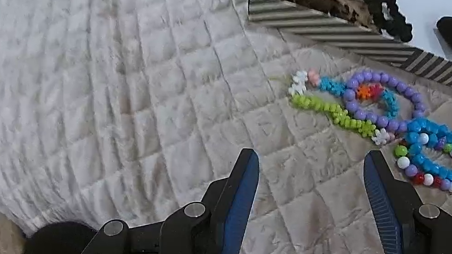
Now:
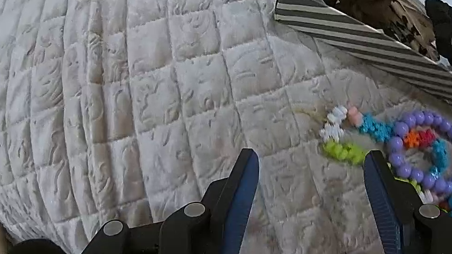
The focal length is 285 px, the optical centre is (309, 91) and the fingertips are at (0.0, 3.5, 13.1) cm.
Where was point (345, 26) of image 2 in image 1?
[301, 17]
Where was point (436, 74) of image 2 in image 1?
[381, 46]
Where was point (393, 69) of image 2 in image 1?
[344, 44]
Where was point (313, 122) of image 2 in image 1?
[283, 85]
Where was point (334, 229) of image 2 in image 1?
[309, 162]
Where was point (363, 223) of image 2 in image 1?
[332, 156]
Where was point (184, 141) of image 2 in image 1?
[189, 105]
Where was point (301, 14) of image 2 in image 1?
[267, 13]
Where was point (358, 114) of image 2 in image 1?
[316, 75]
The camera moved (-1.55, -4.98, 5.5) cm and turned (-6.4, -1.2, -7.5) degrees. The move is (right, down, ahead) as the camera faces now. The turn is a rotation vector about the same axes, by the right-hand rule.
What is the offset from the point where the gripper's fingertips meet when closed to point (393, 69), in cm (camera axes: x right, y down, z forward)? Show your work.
In image 1: (344, 44)
Lens distortion: small
Corrected for the turn = (344, 44) rotated by (6.4, 1.2, 7.5) degrees = (359, 16)
Parallax in y = 16 - 69 = -53 px
Pixels from centre = 16 - 91 = -75 px
Depth = (focal length * move down - pixels from centre * move ahead) / parallax = (285 * (-4.98) - (-75) * 5.5) / (-53) = (-1419.3 - (-412.5)) / (-53) = -1006.8 / (-53) = 19.0 cm
Right of the camera: about 5.8 cm
Down from the camera: about -1.6 cm
From the fingertips = (right, down, depth) - fingertips = (5.8, -1.6, 19.0) - (0.0, 3.5, 13.1) = (5.8, -5.1, 5.9) cm
Is that point where the fingertips would close? no
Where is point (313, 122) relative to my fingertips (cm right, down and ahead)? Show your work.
In image 1: (283, 85)
Lens distortion: small
Corrected for the turn = (283, 85) rotated by (6.4, 1.2, 7.5) degrees = (292, 50)
Parallax in y = 50 - 122 = -72 px
Pixels from centre = 50 - 91 = -41 px
Depth = (focal length * move down - pixels from centre * move ahead) / parallax = (285 * (-4.98) - (-41) * 5.5) / (-72) = (-1419.3 - (-225.5)) / (-72) = -1193.8 / (-72) = 16.6 cm
Right of the camera = (x - centre x) * depth / focal length = (313 - 309) * 16.6 / 285 = 0.2 cm
Down from the camera = (y - centre y) * depth / focal length = (122 - 91) * 16.6 / 285 = 1.8 cm
From the fingertips = (right, down, depth) - fingertips = (0.2, 1.8, 16.6) - (0.0, 3.5, 13.1) = (0.2, -1.7, 3.5) cm
Is that point where the fingertips would close? no
